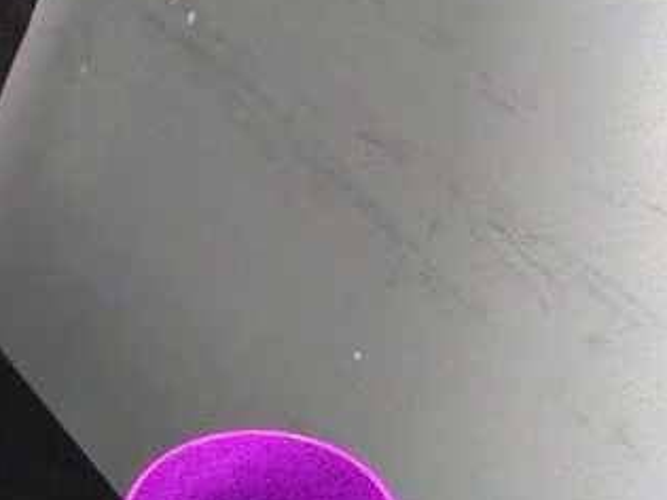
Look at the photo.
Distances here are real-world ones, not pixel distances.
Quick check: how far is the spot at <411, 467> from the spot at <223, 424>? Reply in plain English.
Best guess: 187 millimetres.
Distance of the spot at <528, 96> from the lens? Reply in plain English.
Roughly 655 millimetres from the viewpoint.
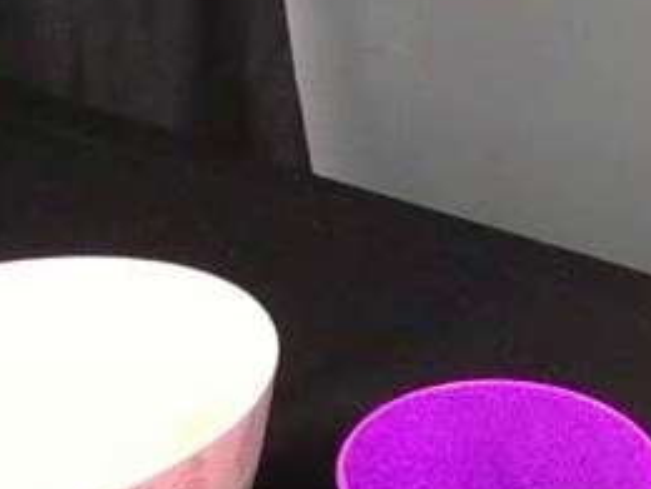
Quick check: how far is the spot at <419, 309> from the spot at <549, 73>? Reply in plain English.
Best guess: 439 millimetres.
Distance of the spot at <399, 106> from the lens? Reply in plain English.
Roughly 951 millimetres from the viewpoint.
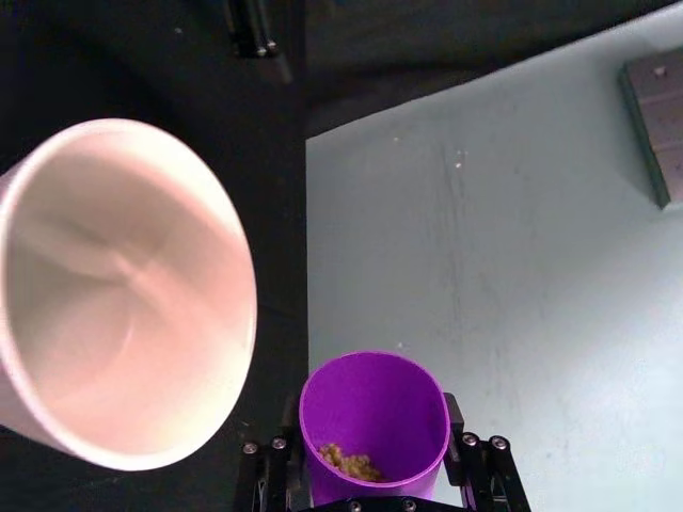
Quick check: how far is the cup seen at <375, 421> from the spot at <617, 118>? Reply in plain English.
Best guess: 776 millimetres.
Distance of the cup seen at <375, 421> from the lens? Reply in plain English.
Roughly 166 millimetres from the viewpoint.
